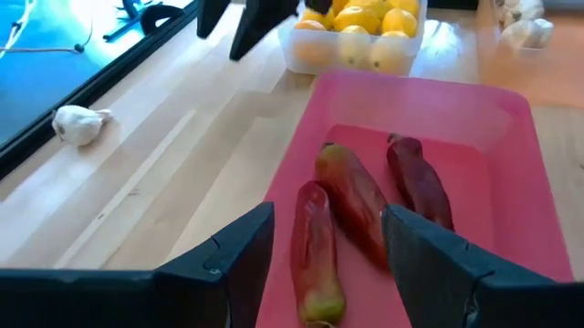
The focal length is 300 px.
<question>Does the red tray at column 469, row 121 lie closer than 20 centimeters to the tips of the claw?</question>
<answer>nope</answer>
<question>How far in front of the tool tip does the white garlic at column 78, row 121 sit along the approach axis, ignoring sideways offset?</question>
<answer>236 millimeters</answer>
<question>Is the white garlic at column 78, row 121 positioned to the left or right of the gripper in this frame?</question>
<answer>left</answer>
